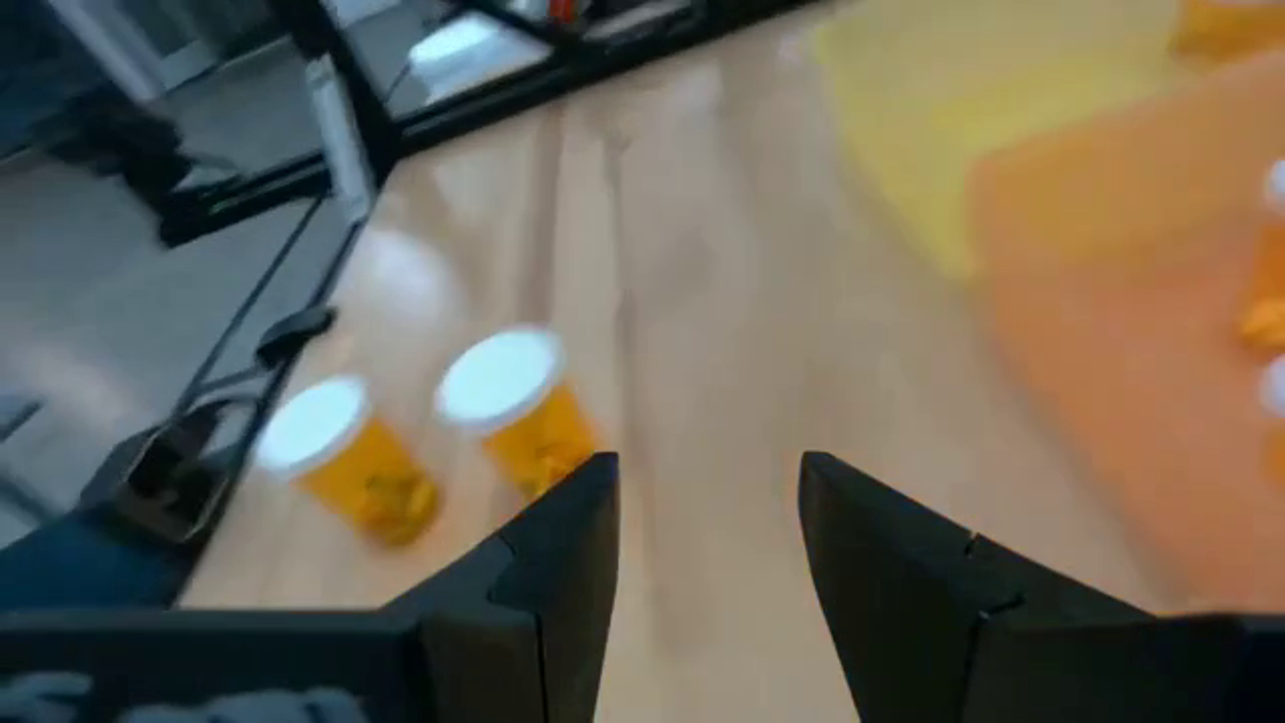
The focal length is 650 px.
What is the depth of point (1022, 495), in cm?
20.8
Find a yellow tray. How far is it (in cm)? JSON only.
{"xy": [956, 77], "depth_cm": 38.2}
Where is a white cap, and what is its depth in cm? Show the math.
Position in the image: (496, 382)
Edges: (439, 411), (561, 349)
Apparent size = sqrt((561 - 439)^2 + (411 - 349)^2) = 137 px
Real size ≈ 4.8 cm
Distance from the camera = focal length * real size / apparent size = 650 * 4.8 / 137 = 22.8 cm
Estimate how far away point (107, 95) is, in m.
0.596
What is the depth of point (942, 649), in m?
0.064
